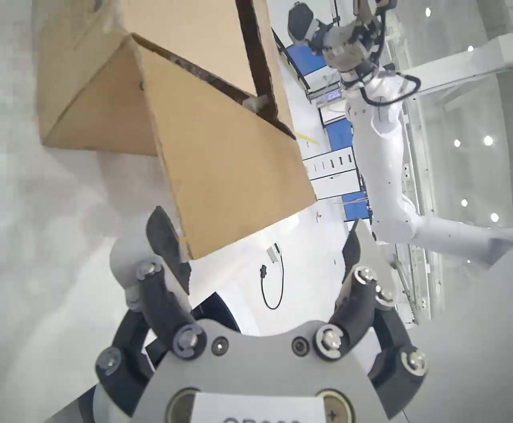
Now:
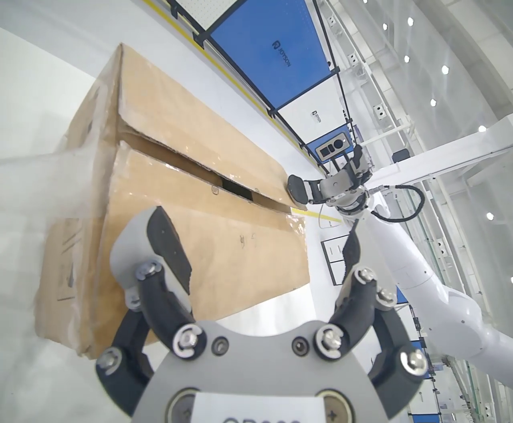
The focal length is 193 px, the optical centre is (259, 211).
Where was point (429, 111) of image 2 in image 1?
[422, 22]
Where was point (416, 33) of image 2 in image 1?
out of view
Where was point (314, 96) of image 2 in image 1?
out of view
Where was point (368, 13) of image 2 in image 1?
out of view
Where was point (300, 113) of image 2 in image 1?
[282, 4]
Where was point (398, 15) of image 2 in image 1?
out of view
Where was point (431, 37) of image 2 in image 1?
out of view
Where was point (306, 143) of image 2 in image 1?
[287, 47]
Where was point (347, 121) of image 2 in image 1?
[335, 20]
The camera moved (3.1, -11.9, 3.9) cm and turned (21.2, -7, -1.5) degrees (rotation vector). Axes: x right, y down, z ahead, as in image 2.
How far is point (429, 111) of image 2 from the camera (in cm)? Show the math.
Same point in image 1: (422, 22)
Lens distortion: too large to triangulate
Depth ≈ 494.1 cm
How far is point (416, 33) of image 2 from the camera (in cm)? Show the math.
Same point in image 1: out of view, so can't triangulate
Depth ≈ 423.9 cm
